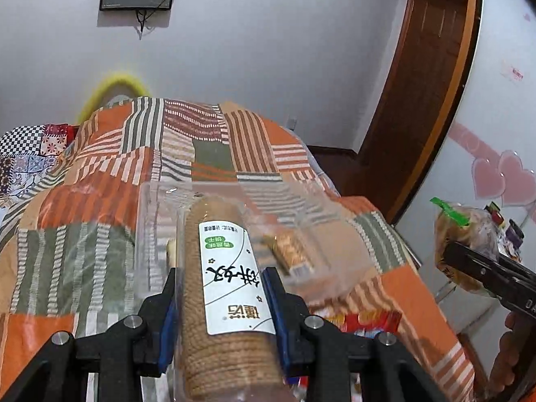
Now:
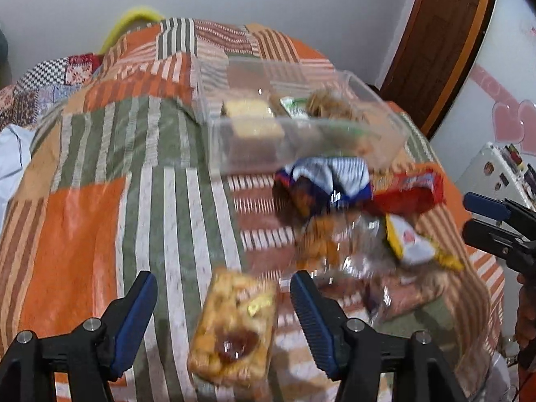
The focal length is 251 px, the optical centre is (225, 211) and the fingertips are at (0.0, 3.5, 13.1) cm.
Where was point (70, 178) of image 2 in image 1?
[26, 302]
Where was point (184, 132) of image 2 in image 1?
[130, 268]
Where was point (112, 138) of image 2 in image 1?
[62, 268]
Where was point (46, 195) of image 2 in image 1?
[7, 312]
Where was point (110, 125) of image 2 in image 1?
[61, 251]
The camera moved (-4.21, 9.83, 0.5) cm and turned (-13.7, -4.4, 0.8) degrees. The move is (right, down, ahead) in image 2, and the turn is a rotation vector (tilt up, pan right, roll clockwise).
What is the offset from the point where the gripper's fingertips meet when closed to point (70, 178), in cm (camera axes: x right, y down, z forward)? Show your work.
Match in image 1: (26, 302)
Lens distortion: too large to triangulate
Depth by eye: about 25.6 cm
Right of the camera: about -18.5 cm
Down from the camera: about -3.9 cm
From the fingertips = (right, down, depth) - fingertips = (-18.5, -3.9, 25.6) - (0.0, 3.5, 13.1) = (-18.5, -7.4, 12.5) cm
Between the fingers? no
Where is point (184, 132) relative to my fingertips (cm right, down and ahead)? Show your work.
Match in image 1: (130, 268)
Lens distortion: too large to triangulate
Depth by eye: about 29.7 cm
Right of the camera: about -5.1 cm
Down from the camera: about -9.8 cm
From the fingertips = (right, down, depth) - fingertips = (-5.1, -9.8, 29.7) - (0.0, 3.5, 13.1) = (-5.1, -13.3, 16.6) cm
Between the fingers? no
